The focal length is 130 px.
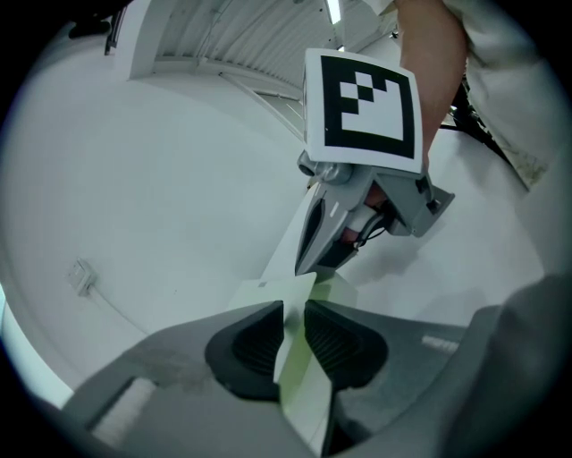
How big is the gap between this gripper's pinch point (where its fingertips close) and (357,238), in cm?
7.7

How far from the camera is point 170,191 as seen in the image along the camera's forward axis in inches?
15.85

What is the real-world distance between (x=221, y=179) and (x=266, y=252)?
40.1cm

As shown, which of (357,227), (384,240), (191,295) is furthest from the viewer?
(191,295)

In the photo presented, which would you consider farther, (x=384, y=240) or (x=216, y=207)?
(x=216, y=207)

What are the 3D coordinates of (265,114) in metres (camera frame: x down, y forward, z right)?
(-1.216, 1.128, -0.244)

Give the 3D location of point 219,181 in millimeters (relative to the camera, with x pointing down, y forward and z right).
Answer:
(-234, 556, -321)

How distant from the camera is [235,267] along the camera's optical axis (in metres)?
0.473

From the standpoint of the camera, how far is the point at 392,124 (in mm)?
63

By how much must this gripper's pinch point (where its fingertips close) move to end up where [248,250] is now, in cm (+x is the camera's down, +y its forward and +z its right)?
(2.3, 41.8, -17.5)

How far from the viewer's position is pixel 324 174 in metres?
0.113

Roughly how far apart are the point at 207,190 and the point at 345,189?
57.8 cm

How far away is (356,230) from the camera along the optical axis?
12.1 centimetres

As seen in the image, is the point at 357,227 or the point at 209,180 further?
the point at 209,180

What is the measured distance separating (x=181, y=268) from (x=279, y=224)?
18.47 inches

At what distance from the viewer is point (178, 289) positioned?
33.1 cm

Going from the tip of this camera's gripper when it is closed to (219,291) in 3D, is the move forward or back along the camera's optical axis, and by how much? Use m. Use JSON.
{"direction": "forward", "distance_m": 0.296}

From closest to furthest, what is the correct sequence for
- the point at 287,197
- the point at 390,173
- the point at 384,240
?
the point at 390,173 → the point at 384,240 → the point at 287,197

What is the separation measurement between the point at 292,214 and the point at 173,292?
0.662m

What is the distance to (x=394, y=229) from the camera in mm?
127

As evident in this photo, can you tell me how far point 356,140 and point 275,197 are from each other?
702 millimetres

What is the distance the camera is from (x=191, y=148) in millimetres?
510

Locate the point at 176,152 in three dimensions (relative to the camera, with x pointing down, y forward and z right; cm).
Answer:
(-36.1, 45.2, -51.2)

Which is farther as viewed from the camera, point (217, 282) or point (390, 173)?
point (217, 282)

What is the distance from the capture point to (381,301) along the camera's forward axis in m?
0.177

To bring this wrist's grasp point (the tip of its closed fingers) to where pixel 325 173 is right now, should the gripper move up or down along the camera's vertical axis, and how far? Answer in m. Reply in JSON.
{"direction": "up", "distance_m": 0.106}

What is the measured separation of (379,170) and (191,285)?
1.695 ft
